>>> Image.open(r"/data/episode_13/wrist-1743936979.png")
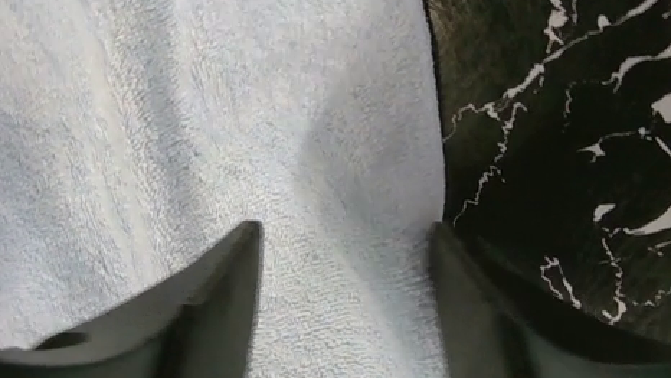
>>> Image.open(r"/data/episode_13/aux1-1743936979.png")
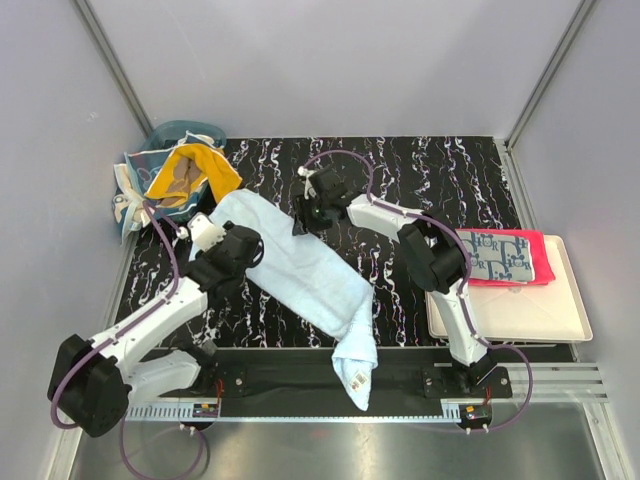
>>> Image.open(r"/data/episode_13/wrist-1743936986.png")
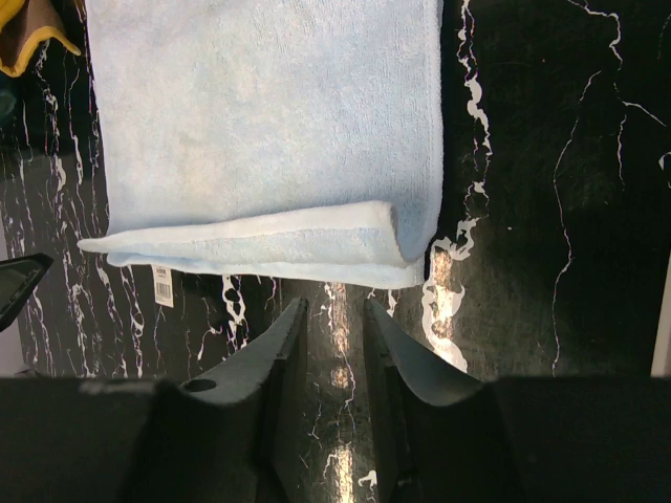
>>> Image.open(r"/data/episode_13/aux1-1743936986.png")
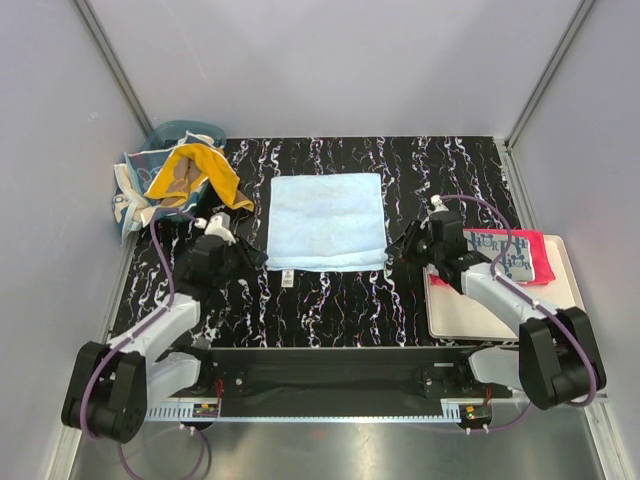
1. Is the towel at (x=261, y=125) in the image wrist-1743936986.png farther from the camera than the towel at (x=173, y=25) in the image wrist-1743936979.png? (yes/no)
yes
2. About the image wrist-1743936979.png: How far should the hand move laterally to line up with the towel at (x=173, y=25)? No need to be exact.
left: 6 cm
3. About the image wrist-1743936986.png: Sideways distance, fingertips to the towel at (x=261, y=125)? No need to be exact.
left: 5 cm
